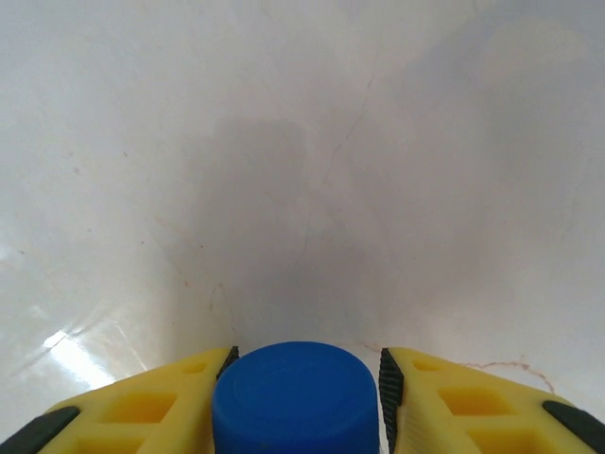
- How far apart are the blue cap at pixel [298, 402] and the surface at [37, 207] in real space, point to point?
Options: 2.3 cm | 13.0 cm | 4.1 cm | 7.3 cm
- 7.3 cm
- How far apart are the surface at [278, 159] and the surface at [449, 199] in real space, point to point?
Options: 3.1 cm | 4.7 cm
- 4.7 cm
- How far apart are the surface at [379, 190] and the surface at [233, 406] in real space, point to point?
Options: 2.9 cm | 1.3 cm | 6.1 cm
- 6.1 cm
